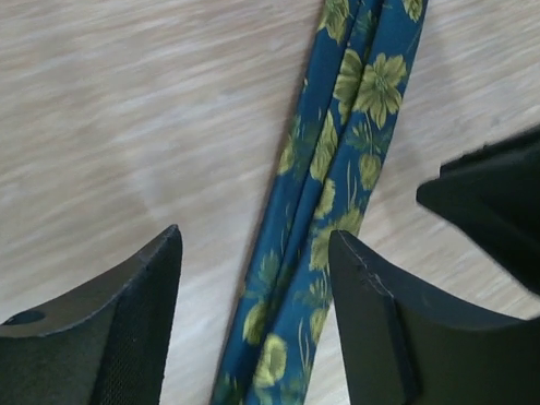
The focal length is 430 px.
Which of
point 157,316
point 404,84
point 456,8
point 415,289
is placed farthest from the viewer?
point 456,8

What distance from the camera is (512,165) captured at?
6.94 inches

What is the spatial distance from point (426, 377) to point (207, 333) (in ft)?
0.569

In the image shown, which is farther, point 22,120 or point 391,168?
point 391,168

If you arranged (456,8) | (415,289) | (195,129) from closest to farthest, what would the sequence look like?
1. (415,289)
2. (195,129)
3. (456,8)

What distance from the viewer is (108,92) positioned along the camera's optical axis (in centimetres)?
19.8

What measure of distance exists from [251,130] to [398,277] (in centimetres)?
14.5

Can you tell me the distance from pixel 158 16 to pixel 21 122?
0.081 metres

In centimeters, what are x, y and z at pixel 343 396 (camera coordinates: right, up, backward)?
(4.3, -11.5, -25.9)

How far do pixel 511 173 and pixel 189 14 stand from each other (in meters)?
0.166

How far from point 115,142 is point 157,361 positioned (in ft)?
0.395

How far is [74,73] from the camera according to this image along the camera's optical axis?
0.631 feet

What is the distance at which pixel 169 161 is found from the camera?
21.1 cm

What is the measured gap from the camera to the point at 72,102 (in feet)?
0.633

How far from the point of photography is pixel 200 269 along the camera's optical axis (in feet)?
0.724

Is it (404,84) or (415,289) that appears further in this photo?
(404,84)

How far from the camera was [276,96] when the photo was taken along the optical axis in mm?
230

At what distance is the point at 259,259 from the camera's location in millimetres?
224

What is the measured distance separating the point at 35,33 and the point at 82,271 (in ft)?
0.360

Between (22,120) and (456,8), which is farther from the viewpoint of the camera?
(456,8)

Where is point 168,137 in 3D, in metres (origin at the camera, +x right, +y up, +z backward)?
(-0.050, 0.032, -0.210)

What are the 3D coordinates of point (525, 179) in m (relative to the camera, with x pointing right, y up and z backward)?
(0.104, 0.009, -0.174)

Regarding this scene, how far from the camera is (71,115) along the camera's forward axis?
193 millimetres
